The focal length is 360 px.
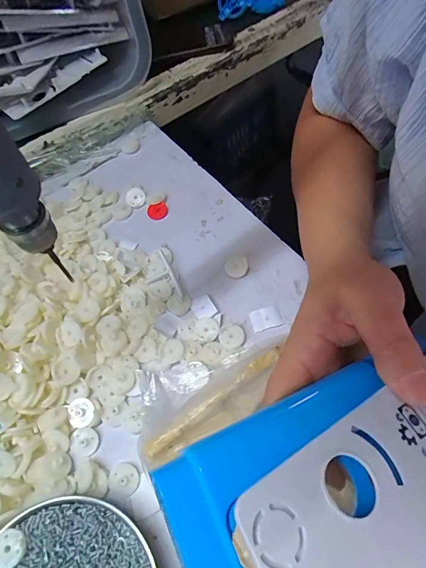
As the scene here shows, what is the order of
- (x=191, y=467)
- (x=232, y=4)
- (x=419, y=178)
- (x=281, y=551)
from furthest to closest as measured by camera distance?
1. (x=232, y=4)
2. (x=419, y=178)
3. (x=191, y=467)
4. (x=281, y=551)

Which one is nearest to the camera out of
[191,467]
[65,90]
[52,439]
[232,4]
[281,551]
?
[281,551]

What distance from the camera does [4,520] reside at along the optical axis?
255 mm

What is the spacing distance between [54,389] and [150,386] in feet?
0.269

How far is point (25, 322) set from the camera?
1.060ft

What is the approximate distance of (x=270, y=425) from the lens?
0.157 meters

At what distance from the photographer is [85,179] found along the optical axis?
1.496 ft

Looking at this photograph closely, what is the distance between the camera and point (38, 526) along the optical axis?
256mm

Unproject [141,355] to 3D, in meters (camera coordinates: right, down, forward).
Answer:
(-0.065, 0.065, 0.327)

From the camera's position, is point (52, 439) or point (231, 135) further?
point (231, 135)

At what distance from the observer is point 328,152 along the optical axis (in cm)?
31.4

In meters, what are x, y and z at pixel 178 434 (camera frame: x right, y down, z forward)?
(-0.026, 0.110, 0.264)

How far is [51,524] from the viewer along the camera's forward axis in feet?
0.843

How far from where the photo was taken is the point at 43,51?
45.6 centimetres

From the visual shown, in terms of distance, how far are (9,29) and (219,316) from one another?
41.5cm

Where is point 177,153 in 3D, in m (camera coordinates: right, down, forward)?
(-0.046, -0.165, 0.457)

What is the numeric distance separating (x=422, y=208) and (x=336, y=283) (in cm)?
10.7

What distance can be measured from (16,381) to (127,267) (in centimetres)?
14.3

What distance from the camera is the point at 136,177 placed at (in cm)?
43.9

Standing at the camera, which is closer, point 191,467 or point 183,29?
point 191,467

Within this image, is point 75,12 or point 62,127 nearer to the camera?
point 75,12

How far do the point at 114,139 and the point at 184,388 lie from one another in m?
0.346

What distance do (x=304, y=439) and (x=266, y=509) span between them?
0.122ft
